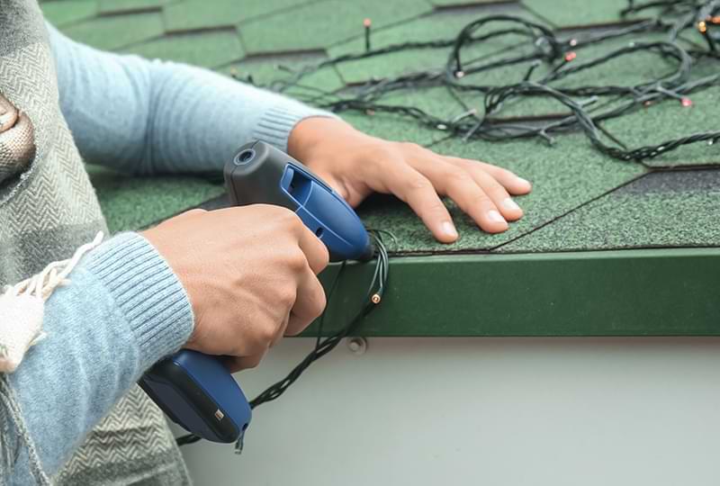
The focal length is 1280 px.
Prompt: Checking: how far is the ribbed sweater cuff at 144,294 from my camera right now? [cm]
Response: approx. 81.1 centimeters

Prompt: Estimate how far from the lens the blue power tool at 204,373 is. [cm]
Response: approx. 85.1 centimeters

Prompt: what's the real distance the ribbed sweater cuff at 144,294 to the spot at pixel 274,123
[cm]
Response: approx. 32.2 centimeters

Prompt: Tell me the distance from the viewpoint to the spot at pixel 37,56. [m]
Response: approx. 0.909 meters

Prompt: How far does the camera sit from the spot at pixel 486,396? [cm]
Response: approx. 98.4 centimeters

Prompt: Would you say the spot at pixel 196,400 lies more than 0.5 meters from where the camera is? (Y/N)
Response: Y

